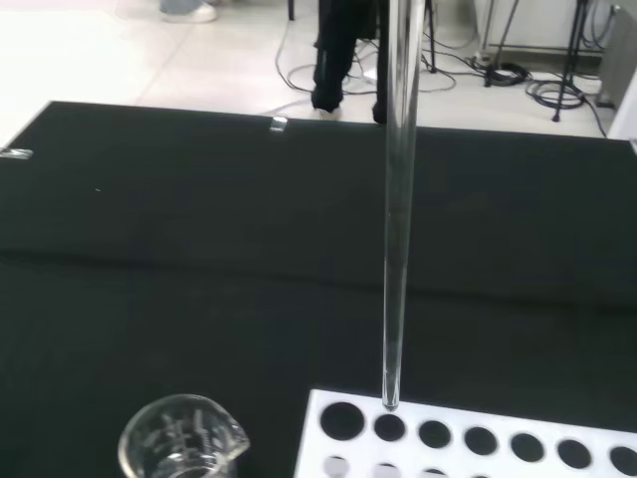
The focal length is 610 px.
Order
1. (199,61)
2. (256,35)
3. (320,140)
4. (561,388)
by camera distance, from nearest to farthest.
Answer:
1. (561,388)
2. (320,140)
3. (199,61)
4. (256,35)

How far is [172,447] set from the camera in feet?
1.40

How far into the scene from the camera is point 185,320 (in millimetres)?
586

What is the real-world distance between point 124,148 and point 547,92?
97.74 inches

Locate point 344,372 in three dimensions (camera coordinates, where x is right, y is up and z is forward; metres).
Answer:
(0.021, -0.118, 0.540)

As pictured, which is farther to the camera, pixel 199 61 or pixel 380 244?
pixel 199 61

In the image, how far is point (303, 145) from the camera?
0.84m

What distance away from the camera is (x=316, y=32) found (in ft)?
10.76

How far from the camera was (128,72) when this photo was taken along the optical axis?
2.83 metres

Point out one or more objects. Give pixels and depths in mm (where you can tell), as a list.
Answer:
- white test tube rack (468, 438): 398 mm
- glass rod (398, 199)
- clear glass beaker (182, 438)

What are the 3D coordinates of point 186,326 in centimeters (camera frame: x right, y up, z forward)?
(-12.8, -8.2, 57.9)

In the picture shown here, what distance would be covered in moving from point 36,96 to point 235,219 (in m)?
2.30

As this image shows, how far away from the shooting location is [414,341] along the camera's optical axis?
1.867 feet

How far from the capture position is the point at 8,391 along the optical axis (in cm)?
51.9

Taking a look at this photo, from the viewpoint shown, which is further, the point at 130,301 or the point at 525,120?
the point at 525,120

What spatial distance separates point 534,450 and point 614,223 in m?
0.41

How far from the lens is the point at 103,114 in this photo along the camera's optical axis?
902 millimetres

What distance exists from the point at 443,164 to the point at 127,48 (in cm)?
262.8
